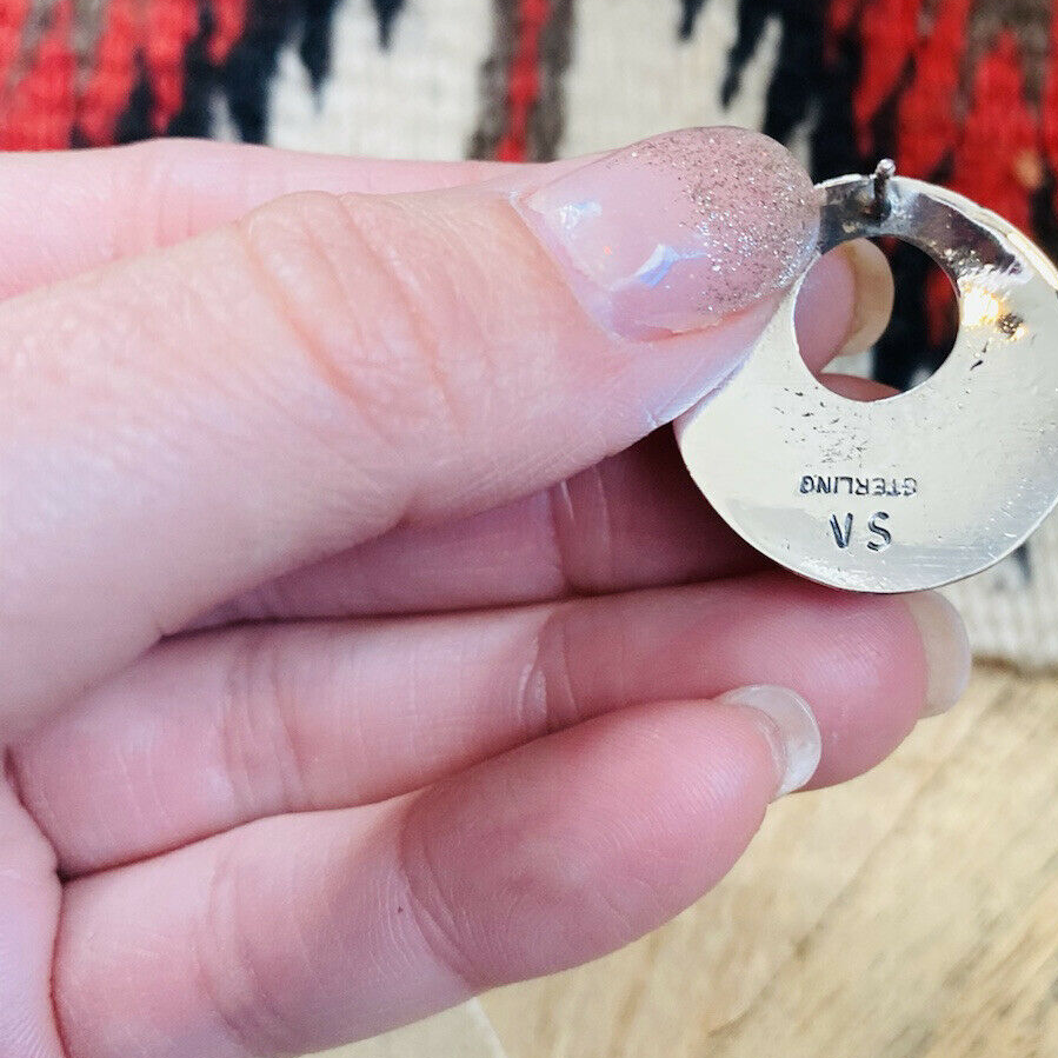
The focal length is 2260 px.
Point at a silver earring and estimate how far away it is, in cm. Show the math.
Pixel: (922, 437)
Opposite edges: (771, 557), (1050, 264)
Apparent span = sqrt((1050 - 771)**2 + (557 - 264)**2) = 405 px
True span ~ 2.4 cm
Depth = focal length * true span / apparent span = 2260 * 2.4 / 405 = 13.4 cm
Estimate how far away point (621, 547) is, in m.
0.15
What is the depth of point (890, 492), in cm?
13.3
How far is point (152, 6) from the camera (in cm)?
17.6
